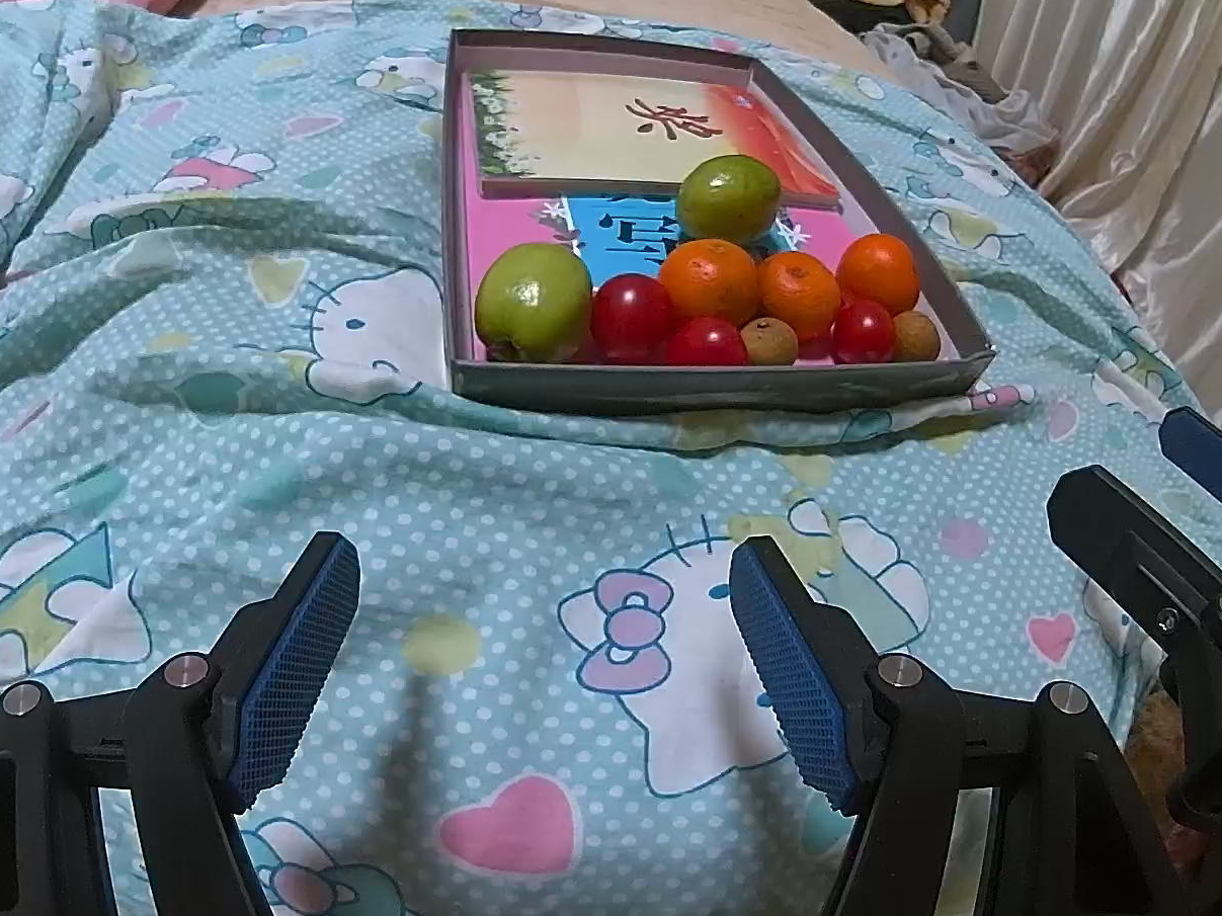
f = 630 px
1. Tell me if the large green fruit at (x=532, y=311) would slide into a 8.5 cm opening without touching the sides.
yes
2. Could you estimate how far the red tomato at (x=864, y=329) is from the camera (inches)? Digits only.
9.0
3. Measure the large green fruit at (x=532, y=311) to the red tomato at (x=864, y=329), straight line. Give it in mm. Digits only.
136
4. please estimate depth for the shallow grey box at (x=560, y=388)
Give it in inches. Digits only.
7.6
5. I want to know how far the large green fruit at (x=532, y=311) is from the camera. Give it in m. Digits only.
0.194
